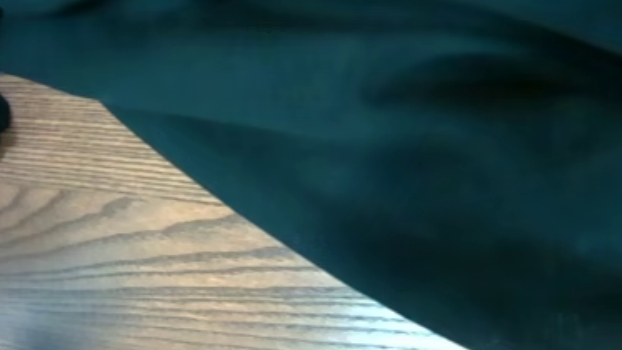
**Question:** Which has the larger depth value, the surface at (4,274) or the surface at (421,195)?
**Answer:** surface at (4,274)

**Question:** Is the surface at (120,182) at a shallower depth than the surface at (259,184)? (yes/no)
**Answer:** No

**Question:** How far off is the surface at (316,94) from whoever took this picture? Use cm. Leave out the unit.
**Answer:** 19

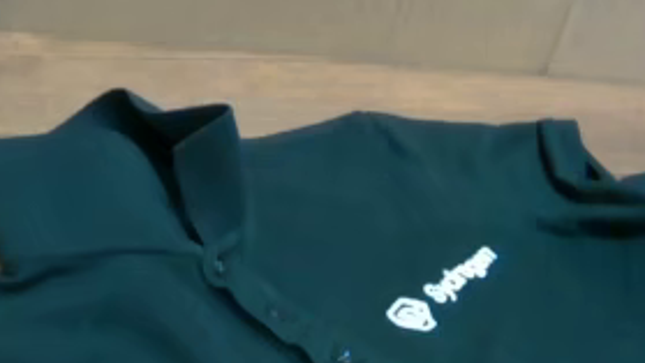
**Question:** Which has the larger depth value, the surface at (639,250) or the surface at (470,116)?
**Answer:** surface at (470,116)

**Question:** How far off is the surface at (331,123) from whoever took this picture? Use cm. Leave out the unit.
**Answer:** 52

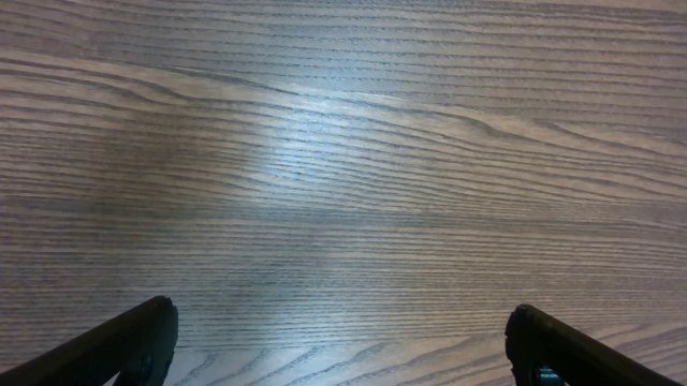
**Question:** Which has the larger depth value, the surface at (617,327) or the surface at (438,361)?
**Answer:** surface at (617,327)

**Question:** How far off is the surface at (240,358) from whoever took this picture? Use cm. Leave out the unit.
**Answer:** 22

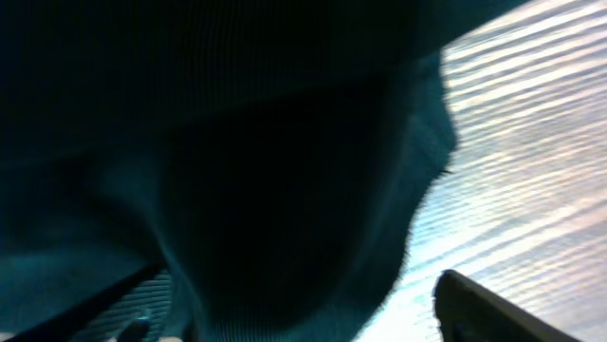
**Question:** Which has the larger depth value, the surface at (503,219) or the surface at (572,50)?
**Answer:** surface at (503,219)

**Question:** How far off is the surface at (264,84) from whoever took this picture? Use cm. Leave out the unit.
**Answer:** 8

